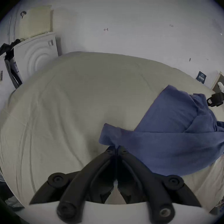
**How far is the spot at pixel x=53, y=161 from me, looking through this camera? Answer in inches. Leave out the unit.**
5

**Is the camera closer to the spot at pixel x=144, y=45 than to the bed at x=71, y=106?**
No

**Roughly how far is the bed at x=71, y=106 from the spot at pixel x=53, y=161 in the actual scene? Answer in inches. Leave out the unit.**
6

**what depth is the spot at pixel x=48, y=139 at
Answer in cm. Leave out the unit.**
14

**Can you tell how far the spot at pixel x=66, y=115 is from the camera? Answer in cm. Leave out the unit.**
19

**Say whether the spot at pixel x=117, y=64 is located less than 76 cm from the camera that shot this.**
Yes

